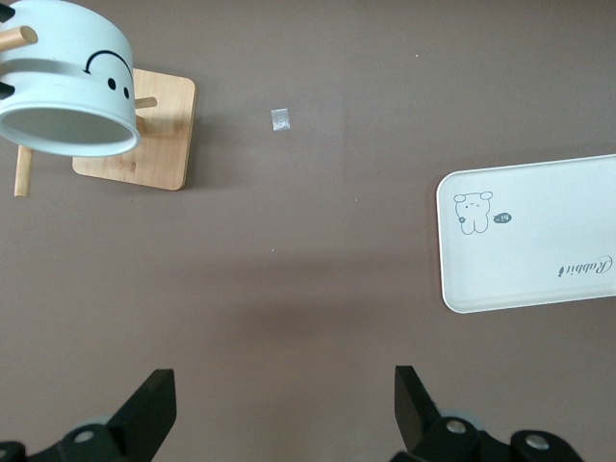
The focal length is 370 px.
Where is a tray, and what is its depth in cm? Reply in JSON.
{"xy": [526, 231], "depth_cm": 56.5}
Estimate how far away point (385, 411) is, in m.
0.598
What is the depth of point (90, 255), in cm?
55.8
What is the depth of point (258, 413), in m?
0.595
